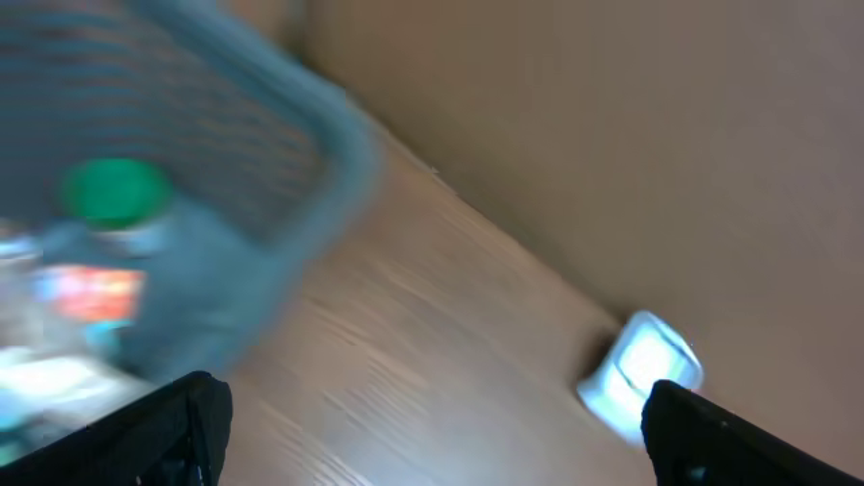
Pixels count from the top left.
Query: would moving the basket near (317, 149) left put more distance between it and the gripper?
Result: Yep.
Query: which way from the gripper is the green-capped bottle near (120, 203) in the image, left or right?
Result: left
